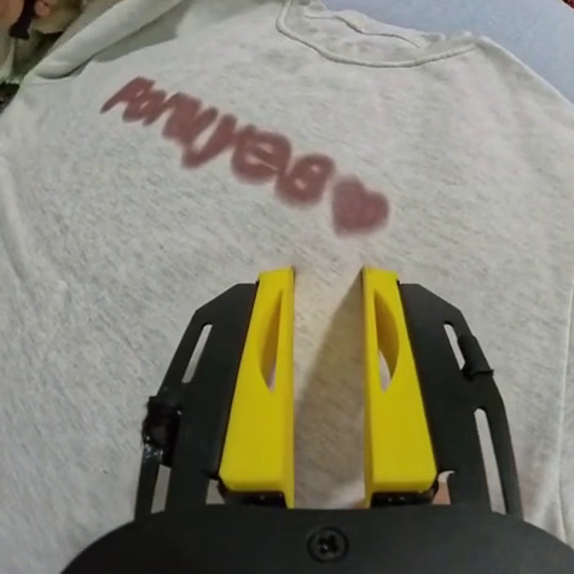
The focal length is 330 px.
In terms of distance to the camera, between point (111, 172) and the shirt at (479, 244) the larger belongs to point (111, 172).
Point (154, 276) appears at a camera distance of 27.0 cm.
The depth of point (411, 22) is 38.9 cm.
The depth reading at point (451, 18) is 38.8 cm.
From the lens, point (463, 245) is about 22.8 cm away.
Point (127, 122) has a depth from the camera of 36.6 cm.
